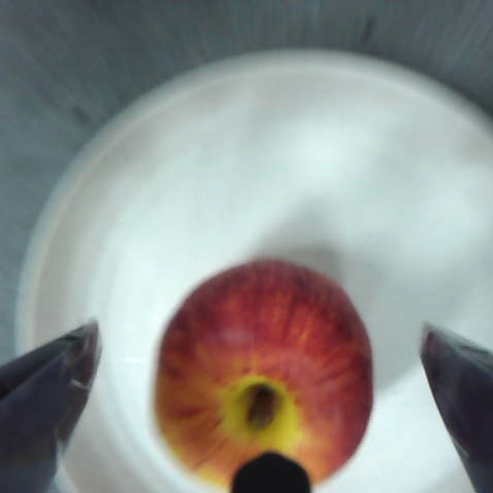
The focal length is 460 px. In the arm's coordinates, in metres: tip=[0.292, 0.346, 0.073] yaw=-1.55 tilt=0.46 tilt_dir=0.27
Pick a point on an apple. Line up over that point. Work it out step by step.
Apple: pixel (264, 384)
Going straight down, the gripper lands at: (263, 334)
Error right in the image ≈ 0.002 m
Error up in the image ≈ -0.012 m
Image right, in the arm's axes = (cos(yaw), sin(yaw)) = (cos(-1.55), sin(-1.55)) = (0.021, -1.000)
Image up, in the arm's axes = (-sin(yaw), cos(yaw)) = (1.000, 0.021)
Move = error right * image right + error up * image up = 0.002 * (0.021, -1.000) + (-0.012) * (1.000, 0.021) = (-0.012, -0.002) m
Target = tip + move = (0.292, 0.346) + (-0.012, -0.002) = (0.280, 0.344) m
Length of the move = sqrt((-0.012)^2 + (-0.002)^2) = 0.012 m
Lined up to begin with (within 0.02 m)? 0.012 < 0.02, so yes
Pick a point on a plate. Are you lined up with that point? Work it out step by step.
Plate: pixel (338, 184)
Going straight down, the gripper lands at: (263, 334)
Error right in the image ≈ 0.023 m
Error up in the image ≈ 0.053 m
Image right, in the arm's axes = (cos(yaw), sin(yaw)) = (cos(-1.55), sin(-1.55)) = (0.021, -1.000)
Image up, in the arm's axes = (-sin(yaw), cos(yaw)) = (1.000, 0.021)
Move = error right * image right + error up * image up = 0.023 * (0.021, -1.000) + 0.053 * (1.000, 0.021) = (0.053, -0.022) m
Target = tip + move = (0.292, 0.346) + (0.053, -0.022) = (0.345, 0.324) m
Length of the move = sqrt(0.053^2 + (-0.022)^2) = 0.057 m
Lined up (within 0.02 m)? 0.057 >= 0.02, so no
